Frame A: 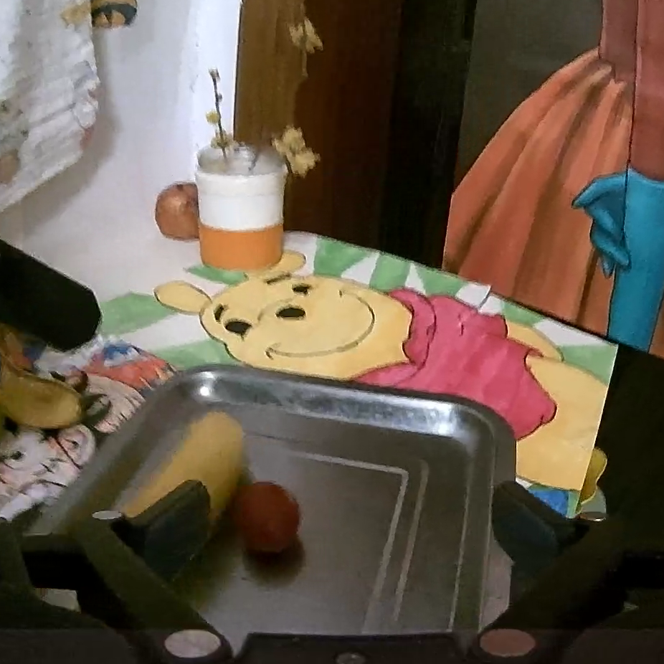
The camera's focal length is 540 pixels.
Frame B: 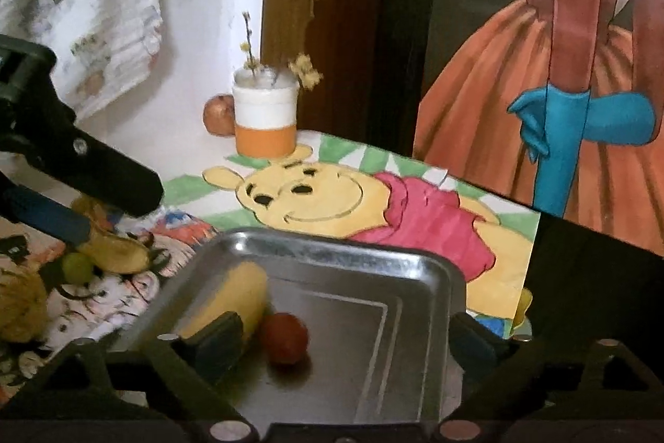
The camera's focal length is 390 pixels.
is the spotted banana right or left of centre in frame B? left
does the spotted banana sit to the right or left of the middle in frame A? left
